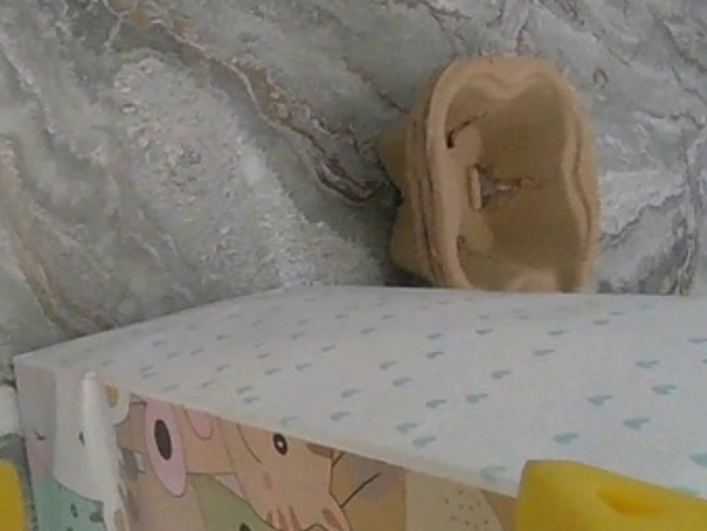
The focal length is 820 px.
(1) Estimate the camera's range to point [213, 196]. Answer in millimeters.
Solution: approximately 300 millimeters
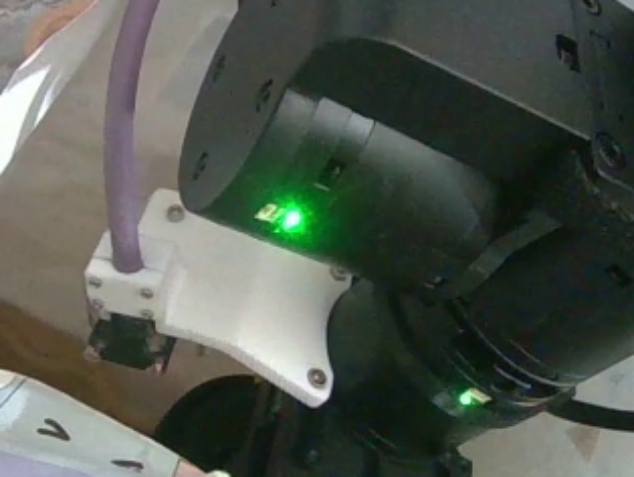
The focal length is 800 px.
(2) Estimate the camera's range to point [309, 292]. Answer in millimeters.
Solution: approximately 232 millimeters
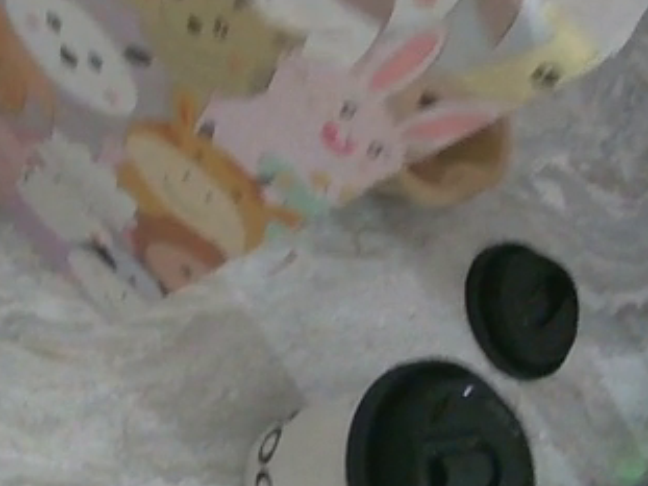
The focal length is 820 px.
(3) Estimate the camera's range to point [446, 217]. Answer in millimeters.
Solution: approximately 523 millimeters
